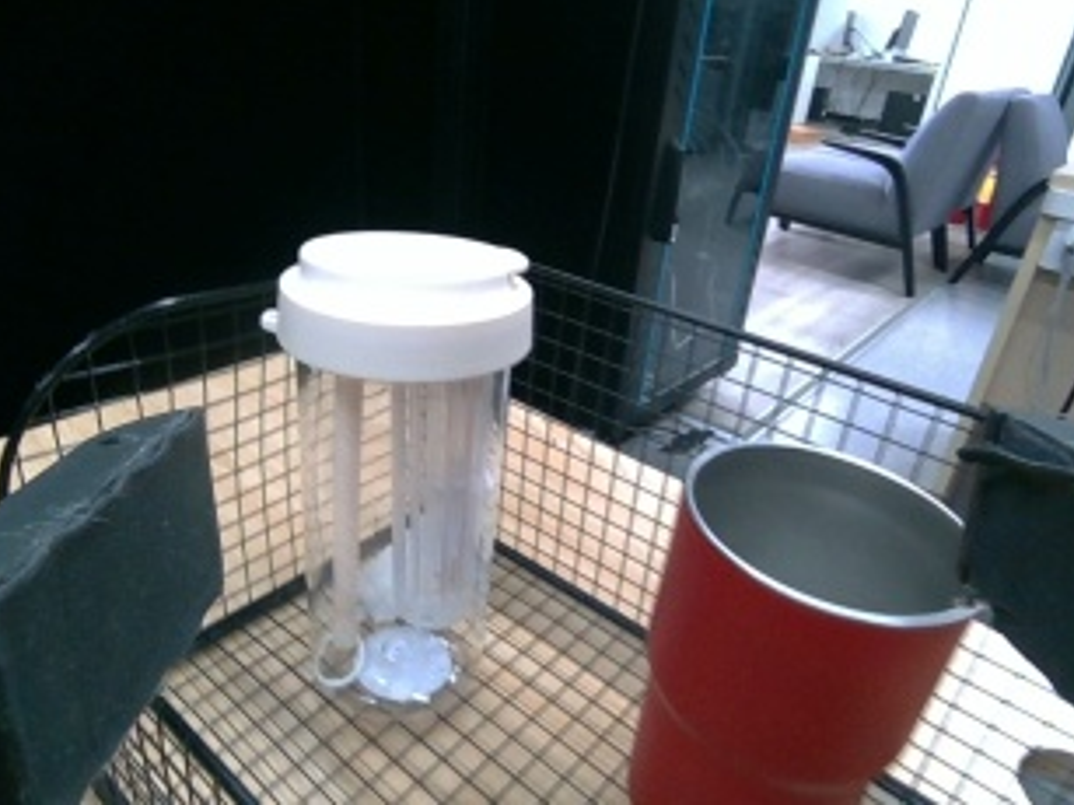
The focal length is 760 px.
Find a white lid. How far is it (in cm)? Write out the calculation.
Position in the image: (404, 306)
Endpoints: (281, 306), (530, 306)
Span in pixels = 530 - 281 = 249 px
Physical span ~ 7.8 cm
Depth = focal length * physical span / span in pixels = 760 * 7.8 / 249 = 23.8 cm
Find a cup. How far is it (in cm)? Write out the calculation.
Position in the image: (816, 610)
Endpoints: (655, 616), (949, 655)
Span in pixels = sqrt((949 - 655)**2 + (655 - 616)**2) = 297 px
Physical span ~ 7.7 cm
Depth = focal length * physical span / span in pixels = 760 * 7.7 / 297 = 19.7 cm
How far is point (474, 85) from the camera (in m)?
1.43
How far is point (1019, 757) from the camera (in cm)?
31.9
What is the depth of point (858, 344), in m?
2.50
